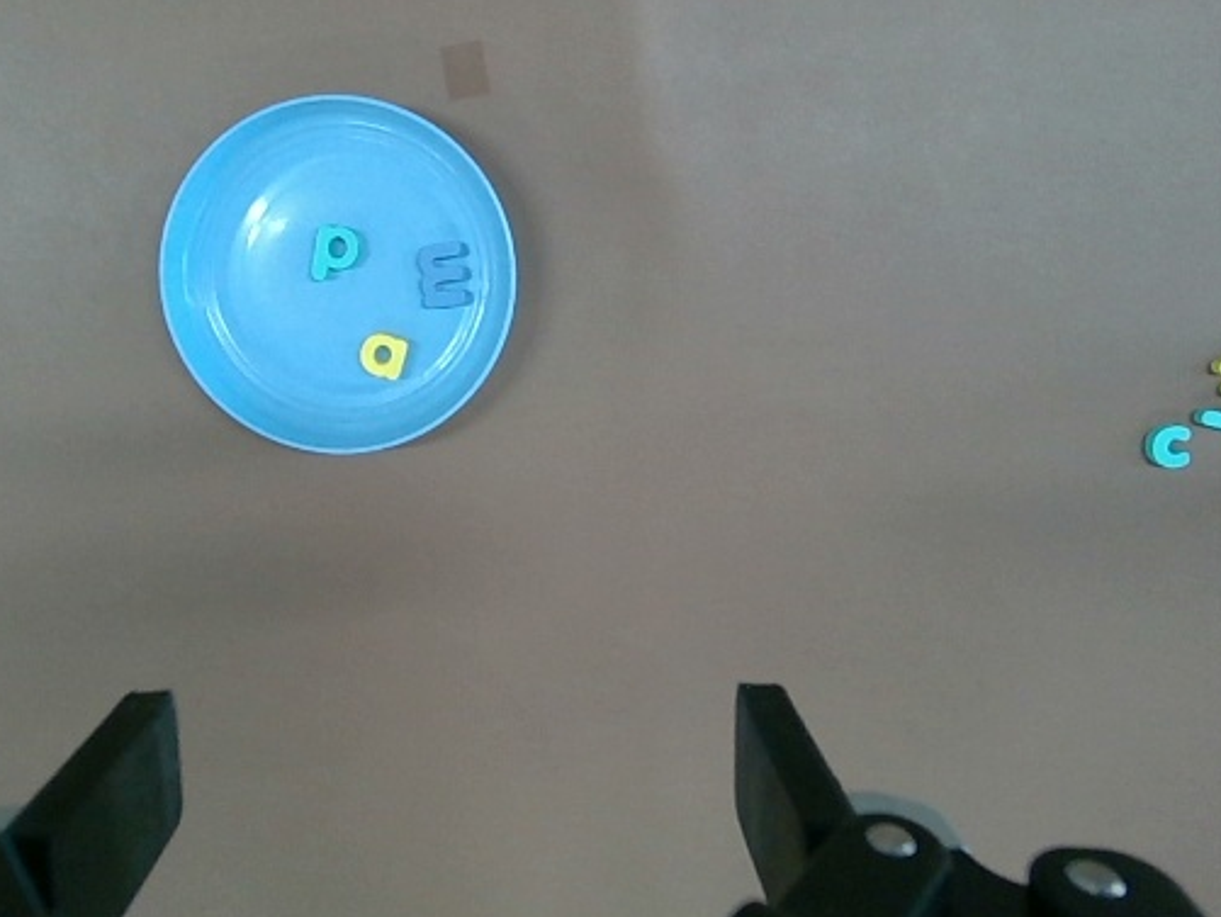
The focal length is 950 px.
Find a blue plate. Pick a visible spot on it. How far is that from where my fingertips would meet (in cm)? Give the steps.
Where the fingertips would meet: pixel (461, 705), depth ≈ 16.4 cm
Blue plate: pixel (222, 363), depth ≈ 53.8 cm
Ahead = object depth − fingertip depth = 53.8 − 16.4 = 37.4 cm
Right of the fingertips ≈ -16.0 cm
Down from the fingertips ≈ -5.4 cm
Total distance = √(ahead² + right² + down²) = √(37.4² + (-16.0)² + (-5.4)²) = 41.0 cm
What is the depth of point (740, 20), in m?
0.523
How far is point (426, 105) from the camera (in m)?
0.533
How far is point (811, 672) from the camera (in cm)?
56.6
